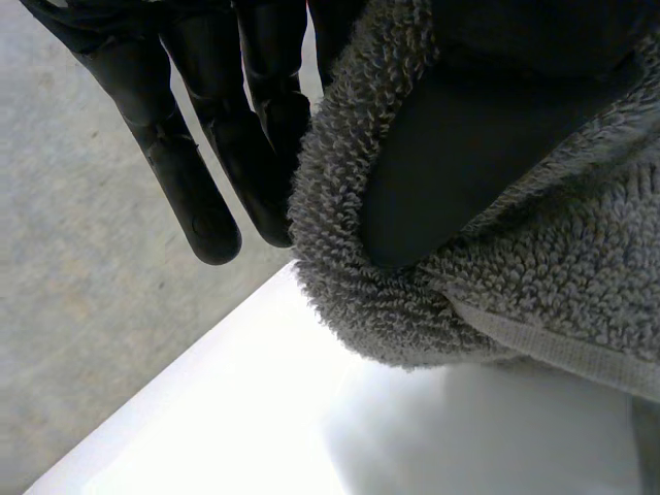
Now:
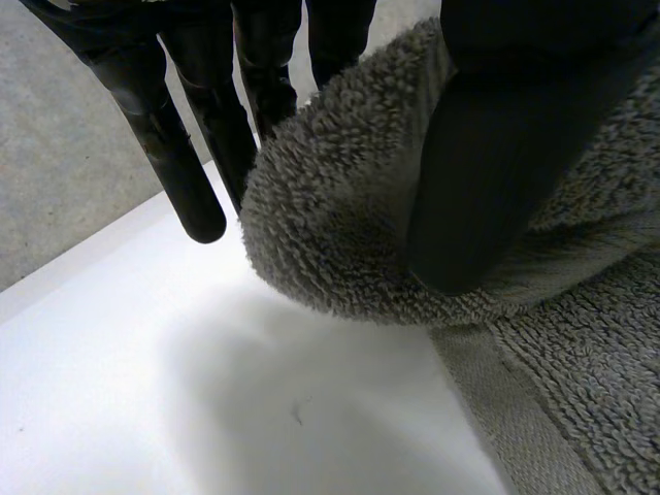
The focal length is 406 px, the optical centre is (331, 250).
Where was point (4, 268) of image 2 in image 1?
[183, 334]
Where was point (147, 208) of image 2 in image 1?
[285, 277]
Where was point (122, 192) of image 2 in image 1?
[264, 261]
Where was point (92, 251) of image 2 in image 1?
[243, 321]
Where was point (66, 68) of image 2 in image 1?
[215, 167]
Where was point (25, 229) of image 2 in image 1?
[194, 302]
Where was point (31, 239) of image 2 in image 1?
[199, 309]
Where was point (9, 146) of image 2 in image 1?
[180, 238]
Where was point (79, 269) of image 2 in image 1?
[234, 342]
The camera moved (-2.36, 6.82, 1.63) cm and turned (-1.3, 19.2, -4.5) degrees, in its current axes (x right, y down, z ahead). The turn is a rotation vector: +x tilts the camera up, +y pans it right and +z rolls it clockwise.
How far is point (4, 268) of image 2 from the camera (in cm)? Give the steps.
In image 1: (183, 334)
Lens distortion: small
Without the rotation = (183, 334) rotated by (1.3, -19.2, 4.5) degrees = (-7, 321)
Parallax in y = 321 - 268 = 53 px
Pixels from centre = 321 - 250 = 71 px
Depth = (focal length · move down - pixels from centre · move ahead) / parallax = (406 · 6.82 - 71 · 1.63) / 53 = (2768.92 - 115.73) / 53 = 2653.19 / 53 = 50.1 cm
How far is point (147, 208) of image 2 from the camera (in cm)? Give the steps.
In image 1: (285, 277)
Lens distortion: small
Without the rotation = (285, 277) rotated by (1.3, -19.2, 4.5) degrees = (134, 260)
Parallax in y = 260 - 208 = 52 px
Pixels from centre = 260 - 250 = 10 px
Depth = (focal length · move down - pixels from centre · move ahead) / parallax = (406 · 6.82 - 10 · 1.63) / 52 = (2768.92 - 16.3) / 52 = 2752.62 / 52 = 52.9 cm
